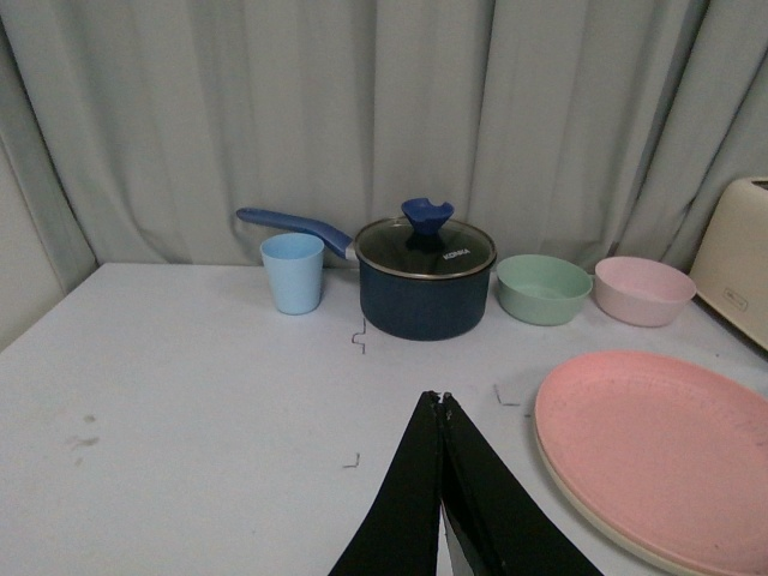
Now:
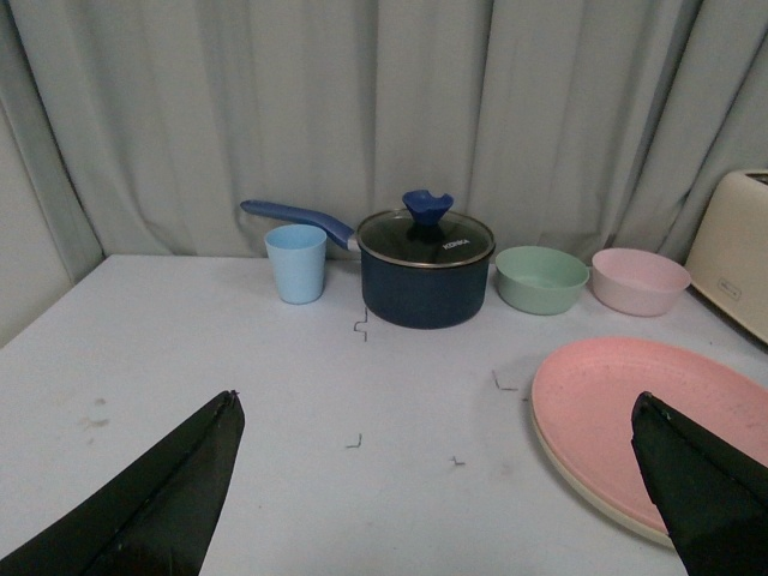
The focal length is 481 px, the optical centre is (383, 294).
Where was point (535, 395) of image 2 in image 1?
[539, 412]
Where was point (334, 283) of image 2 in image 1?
[331, 293]
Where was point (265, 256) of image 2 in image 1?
[261, 265]
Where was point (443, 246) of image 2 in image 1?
[443, 256]
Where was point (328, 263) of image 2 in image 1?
[325, 272]
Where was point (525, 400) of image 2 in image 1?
[527, 416]
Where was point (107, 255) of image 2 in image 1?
[100, 263]
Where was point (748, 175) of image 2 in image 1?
[754, 183]
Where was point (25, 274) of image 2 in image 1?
[15, 284]
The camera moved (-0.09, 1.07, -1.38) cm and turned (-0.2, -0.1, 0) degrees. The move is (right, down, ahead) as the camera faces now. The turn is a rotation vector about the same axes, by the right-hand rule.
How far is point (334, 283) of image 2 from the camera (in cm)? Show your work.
In image 1: (331, 293)
Lens distortion: small
With the camera's turn undone = (331, 293) rotated by (0.2, 0.1, 0) degrees = (332, 291)
Shift in y = 291 − 283 = 8 px, too small to triangulate
Depth ≈ 65.9 cm
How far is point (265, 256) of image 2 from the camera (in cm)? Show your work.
In image 1: (261, 265)
Lens distortion: small
With the camera's turn undone = (261, 265) rotated by (0.2, 0.1, 0) degrees = (262, 263)
Shift in y = 263 − 256 = 7 px, too small to triangulate
Depth ≈ 71.8 cm
